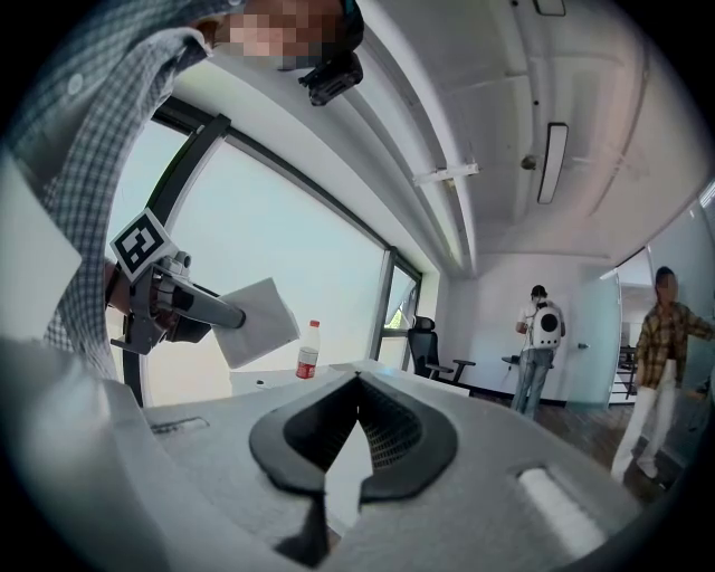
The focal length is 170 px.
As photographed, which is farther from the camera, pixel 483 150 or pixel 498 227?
pixel 498 227

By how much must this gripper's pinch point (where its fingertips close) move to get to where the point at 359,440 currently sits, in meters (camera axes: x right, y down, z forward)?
(0.009, 0.296, 0.198)

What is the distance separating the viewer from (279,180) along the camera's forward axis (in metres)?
0.863

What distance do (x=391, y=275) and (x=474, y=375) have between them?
2.421m

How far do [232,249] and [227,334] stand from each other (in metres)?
0.762

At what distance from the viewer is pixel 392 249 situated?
1.701 metres

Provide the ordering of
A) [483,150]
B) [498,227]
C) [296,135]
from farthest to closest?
1. [498,227]
2. [483,150]
3. [296,135]

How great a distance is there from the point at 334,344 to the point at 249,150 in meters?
1.406

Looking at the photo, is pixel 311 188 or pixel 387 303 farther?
pixel 387 303

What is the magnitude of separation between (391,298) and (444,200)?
4.300ft

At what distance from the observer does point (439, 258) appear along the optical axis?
222.4 centimetres

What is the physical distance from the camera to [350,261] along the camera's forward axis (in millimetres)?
1380

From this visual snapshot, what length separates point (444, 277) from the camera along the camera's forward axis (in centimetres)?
250.1

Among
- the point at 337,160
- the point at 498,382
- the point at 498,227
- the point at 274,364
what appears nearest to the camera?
the point at 337,160

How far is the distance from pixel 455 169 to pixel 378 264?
106.3 centimetres

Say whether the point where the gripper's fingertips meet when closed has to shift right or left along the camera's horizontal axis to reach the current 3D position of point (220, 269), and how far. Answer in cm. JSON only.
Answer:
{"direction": "left", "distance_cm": 66.3}

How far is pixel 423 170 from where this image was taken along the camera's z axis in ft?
3.019

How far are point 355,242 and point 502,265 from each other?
278.1 cm

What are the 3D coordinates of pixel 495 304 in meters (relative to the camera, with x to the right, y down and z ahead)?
(2.346, 0.302, 2.420)

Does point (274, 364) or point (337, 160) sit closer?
point (337, 160)

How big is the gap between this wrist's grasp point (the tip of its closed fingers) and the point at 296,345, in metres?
1.072

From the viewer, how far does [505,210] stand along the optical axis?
2312 millimetres

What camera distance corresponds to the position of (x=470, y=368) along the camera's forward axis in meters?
2.430

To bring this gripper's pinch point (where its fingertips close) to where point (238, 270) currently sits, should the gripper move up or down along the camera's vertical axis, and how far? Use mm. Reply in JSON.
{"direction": "up", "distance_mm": 134}

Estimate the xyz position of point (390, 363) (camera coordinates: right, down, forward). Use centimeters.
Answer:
(41.7, 100.2, 206.6)

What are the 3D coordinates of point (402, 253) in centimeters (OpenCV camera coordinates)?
(49.3, -37.6, 182.3)

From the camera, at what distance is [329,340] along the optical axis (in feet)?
4.118
